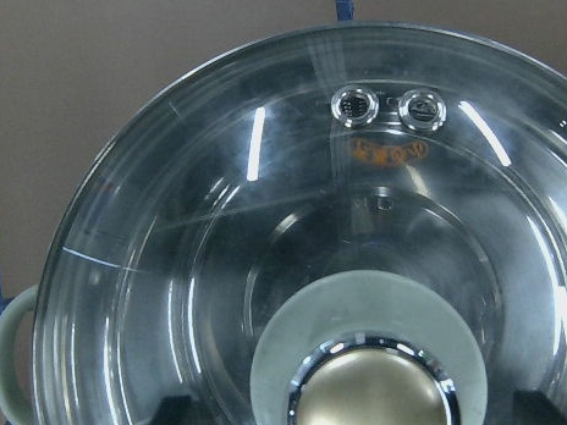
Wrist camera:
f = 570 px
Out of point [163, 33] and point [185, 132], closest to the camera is point [185, 132].
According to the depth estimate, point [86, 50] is 36.0 centimeters from the camera.
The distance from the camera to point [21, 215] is 36.7 centimeters.
